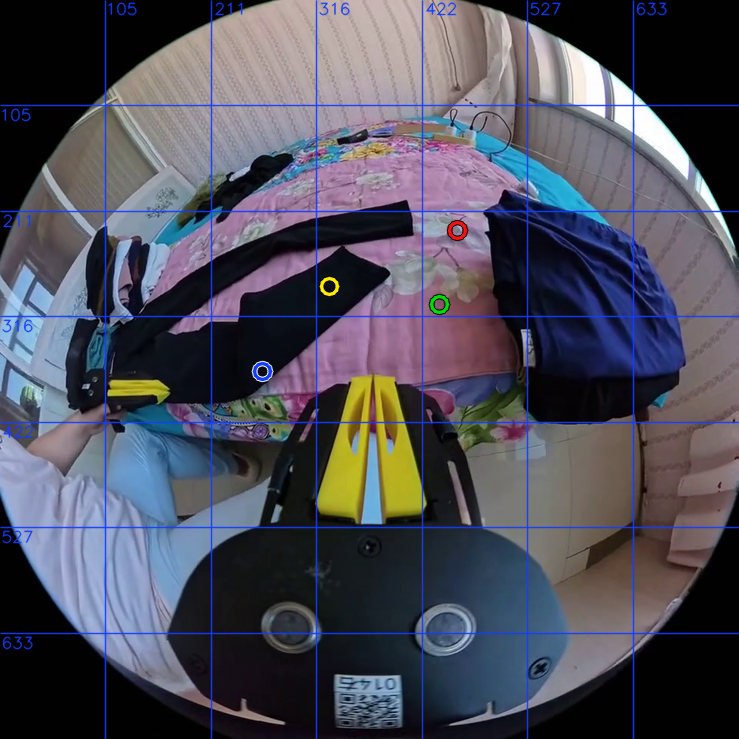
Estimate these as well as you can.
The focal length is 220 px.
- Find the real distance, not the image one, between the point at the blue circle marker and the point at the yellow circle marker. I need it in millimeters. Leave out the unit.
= 136
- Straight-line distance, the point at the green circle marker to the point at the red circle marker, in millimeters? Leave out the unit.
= 153
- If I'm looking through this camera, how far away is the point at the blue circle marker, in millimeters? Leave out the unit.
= 248
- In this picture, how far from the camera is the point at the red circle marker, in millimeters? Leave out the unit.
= 267
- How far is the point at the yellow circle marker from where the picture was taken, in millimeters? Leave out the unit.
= 260
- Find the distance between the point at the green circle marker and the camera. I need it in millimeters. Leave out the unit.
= 229
